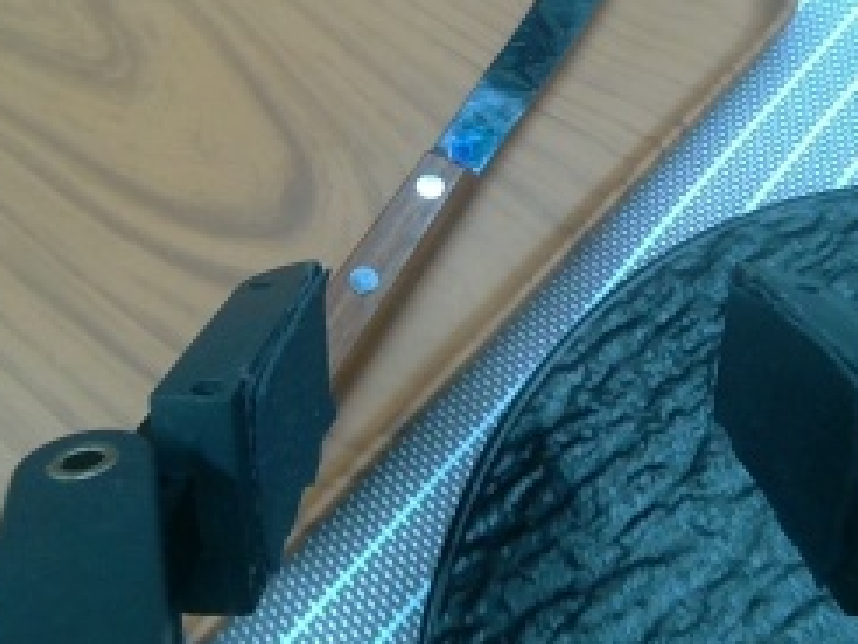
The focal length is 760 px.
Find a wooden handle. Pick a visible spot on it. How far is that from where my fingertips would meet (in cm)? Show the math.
Where the fingertips would meet: at (524, 345), depth ≈ 11.2 cm
Wooden handle: at (369, 281), depth ≈ 15.7 cm
Ahead = object depth − fingertip depth = 15.7 − 11.2 = 4.5 cm
Right of the fingertips ≈ -2.8 cm
Down from the fingertips ≈ -1.0 cm
Straight-line distance = √(ahead² + right² + down²) = √(4.5² + (-2.8)² + (-1.0)²) = 5.4 cm
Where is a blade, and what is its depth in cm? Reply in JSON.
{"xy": [499, 99], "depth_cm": 18.4}
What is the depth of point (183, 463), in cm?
7.3
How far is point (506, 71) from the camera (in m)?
0.189
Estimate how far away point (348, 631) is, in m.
0.139
